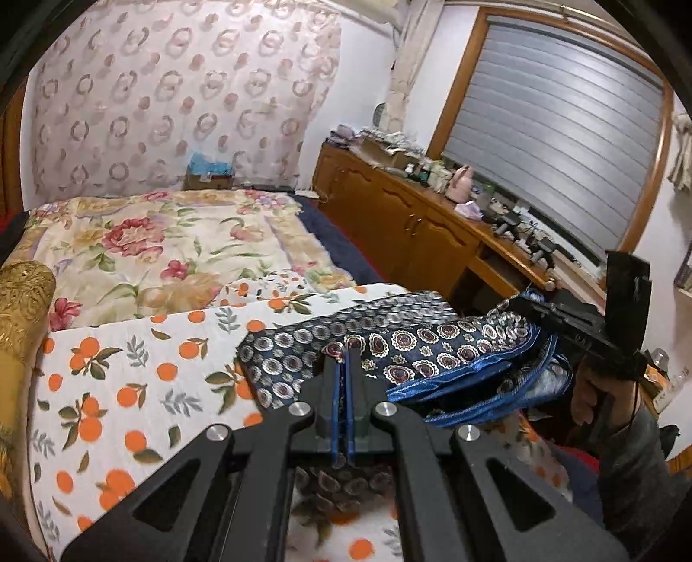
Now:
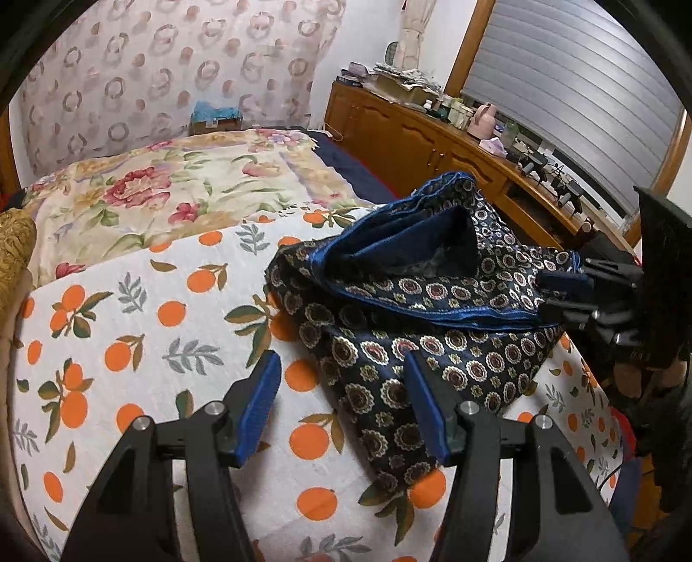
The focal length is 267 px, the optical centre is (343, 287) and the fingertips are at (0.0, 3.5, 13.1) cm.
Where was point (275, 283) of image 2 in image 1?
[243, 359]
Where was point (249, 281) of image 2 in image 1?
[223, 354]
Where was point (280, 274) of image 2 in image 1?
[247, 353]
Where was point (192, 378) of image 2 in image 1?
[180, 418]
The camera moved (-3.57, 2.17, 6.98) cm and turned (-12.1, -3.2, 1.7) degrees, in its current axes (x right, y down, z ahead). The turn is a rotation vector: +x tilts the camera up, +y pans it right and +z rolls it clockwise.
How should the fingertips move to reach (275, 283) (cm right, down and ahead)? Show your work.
Match in image 1: (243, 359)
Lens distortion: too large to triangulate
Estimated depth ≈ 17.6 cm
Right of the camera = (x - centre x) * depth / focal length = (275 - 343) * 17.6 / 267 = -4.5 cm
Down from the camera = (y - centre y) * depth / focal length = (283 - 287) * 17.6 / 267 = -0.3 cm
Offset = (right, down, depth) - fingertips = (-4.5, -0.3, 17.6) - (0.0, 3.5, 13.1) = (-4.5, -3.8, 4.5) cm
Is that point where the fingertips would close? no
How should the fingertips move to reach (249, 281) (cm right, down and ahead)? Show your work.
Match in image 1: (223, 354)
Lens distortion: too large to triangulate
Estimated depth ≈ 18.5 cm
Right of the camera ≈ -6.8 cm
Down from the camera ≈ -0.4 cm
Offset = (right, down, depth) - fingertips = (-6.8, -0.4, 18.5) - (0.0, 3.5, 13.1) = (-6.8, -3.9, 5.4) cm
Is that point where the fingertips would close? no
